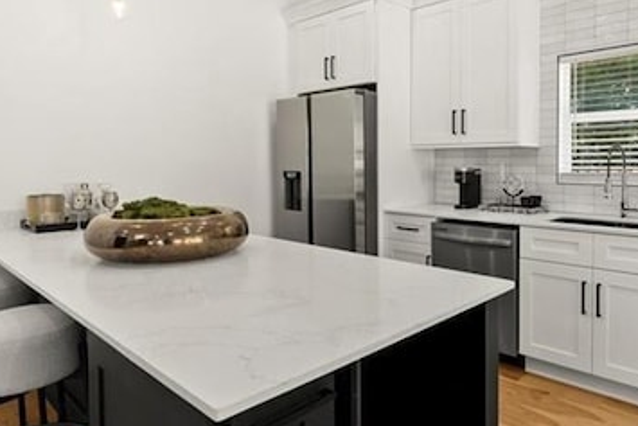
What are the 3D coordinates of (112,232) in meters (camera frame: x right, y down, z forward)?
(-0.64, 0.05, 1.68)

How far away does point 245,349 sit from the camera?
0.96 metres

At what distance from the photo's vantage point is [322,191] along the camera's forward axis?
3.47 metres

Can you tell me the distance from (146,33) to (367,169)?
1.68 metres

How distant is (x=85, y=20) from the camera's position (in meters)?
3.01

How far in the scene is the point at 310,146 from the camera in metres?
3.52

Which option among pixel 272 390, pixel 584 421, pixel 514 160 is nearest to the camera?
pixel 272 390

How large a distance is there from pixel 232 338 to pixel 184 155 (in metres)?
2.66

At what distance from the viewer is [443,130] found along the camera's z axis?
3.32m

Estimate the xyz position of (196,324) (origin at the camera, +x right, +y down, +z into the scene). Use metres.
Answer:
(-0.25, 0.23, 1.11)

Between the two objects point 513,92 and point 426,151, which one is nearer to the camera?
point 513,92

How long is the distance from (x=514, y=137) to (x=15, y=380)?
8.76 ft

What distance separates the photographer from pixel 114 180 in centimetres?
321

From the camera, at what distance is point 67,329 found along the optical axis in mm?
1685

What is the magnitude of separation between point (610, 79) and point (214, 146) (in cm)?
272

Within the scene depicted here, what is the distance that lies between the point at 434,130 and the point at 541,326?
1491 mm

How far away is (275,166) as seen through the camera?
12.7ft

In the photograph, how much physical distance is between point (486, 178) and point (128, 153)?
2415mm

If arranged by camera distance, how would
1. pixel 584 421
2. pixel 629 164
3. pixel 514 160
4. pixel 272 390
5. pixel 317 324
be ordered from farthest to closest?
pixel 514 160 > pixel 629 164 > pixel 584 421 > pixel 317 324 > pixel 272 390

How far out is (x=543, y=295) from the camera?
2612 millimetres

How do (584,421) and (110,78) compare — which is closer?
(584,421)

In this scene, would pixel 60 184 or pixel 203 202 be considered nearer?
pixel 60 184

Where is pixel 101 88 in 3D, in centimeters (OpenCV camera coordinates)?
(-128, -77, 312)
